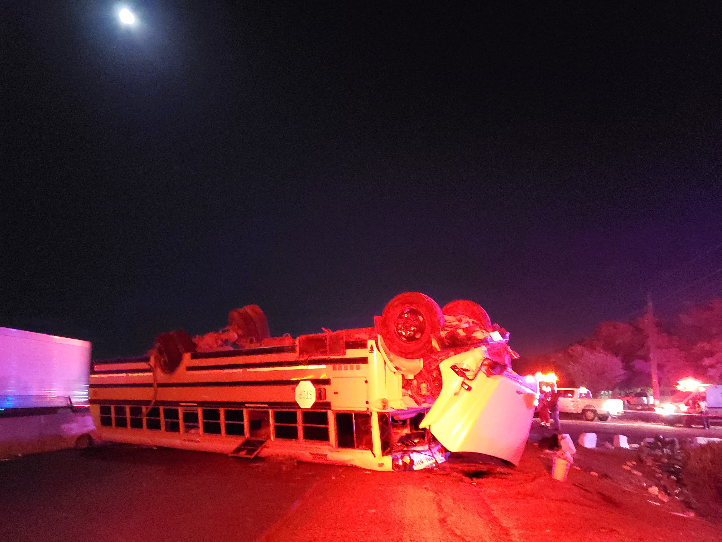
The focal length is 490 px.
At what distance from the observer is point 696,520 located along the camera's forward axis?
5.91 m

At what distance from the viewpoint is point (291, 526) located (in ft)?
17.4

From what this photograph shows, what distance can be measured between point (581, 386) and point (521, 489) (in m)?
28.4

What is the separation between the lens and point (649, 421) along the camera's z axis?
20.4m

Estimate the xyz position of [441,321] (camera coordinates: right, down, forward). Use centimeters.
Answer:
(114, 72, 700)

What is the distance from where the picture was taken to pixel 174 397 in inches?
405

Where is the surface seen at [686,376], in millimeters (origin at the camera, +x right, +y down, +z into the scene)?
(20846, 6765, 31453)

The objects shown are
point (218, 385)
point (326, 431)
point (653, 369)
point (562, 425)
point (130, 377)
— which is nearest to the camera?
point (326, 431)

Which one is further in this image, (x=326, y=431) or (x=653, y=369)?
(x=653, y=369)

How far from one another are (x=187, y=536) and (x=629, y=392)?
3760 centimetres

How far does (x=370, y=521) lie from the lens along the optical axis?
17.7 ft

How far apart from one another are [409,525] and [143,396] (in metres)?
7.85

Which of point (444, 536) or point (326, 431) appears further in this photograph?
point (326, 431)

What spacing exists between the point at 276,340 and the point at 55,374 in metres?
7.77

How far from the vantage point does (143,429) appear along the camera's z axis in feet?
36.0

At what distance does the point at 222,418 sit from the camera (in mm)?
9445

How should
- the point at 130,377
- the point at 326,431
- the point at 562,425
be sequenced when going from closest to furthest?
the point at 326,431
the point at 130,377
the point at 562,425

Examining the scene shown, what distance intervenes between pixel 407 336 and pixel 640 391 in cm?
3061

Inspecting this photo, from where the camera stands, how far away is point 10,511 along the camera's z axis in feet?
20.5

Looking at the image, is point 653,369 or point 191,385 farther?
point 653,369

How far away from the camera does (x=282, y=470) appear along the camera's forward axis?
802 cm

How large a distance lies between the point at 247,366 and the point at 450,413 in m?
4.11

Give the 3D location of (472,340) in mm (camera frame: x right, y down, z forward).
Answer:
(1553, 963, 6859)
